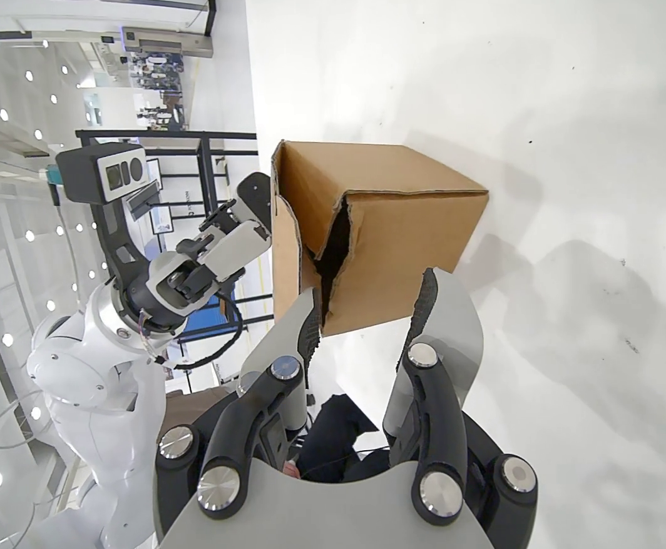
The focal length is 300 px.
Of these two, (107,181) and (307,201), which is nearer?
(307,201)

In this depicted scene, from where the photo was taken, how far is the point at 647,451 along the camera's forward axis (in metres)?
0.097

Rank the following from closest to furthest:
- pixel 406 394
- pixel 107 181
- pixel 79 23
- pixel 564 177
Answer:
pixel 406 394
pixel 564 177
pixel 107 181
pixel 79 23

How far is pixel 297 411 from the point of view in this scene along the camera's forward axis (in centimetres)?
8.1

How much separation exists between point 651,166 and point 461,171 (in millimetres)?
84

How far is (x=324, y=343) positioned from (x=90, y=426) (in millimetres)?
255

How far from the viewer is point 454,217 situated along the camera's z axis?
14.6 centimetres

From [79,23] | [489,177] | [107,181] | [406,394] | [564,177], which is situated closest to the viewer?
[406,394]

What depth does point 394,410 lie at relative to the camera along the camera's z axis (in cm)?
8.6

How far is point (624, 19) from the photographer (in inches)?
3.54

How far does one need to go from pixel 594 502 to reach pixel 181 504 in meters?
0.167

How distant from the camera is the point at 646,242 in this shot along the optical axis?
0.311 feet

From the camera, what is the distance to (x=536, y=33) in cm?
11.8

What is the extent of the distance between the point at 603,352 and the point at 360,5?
0.900 ft

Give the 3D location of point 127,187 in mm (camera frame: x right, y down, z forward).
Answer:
(-162, -67, 235)

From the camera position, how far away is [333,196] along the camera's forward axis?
0.406 feet

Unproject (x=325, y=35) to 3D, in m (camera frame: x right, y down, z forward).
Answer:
(-0.009, -0.219, 0.275)

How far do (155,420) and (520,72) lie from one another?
0.447 metres

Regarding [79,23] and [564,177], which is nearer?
[564,177]

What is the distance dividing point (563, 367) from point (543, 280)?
1.57 inches

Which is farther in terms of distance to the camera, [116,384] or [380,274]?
[116,384]

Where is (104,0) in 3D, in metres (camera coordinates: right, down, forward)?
(-2.055, -2.475, 2.573)

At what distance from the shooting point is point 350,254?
0.132 meters
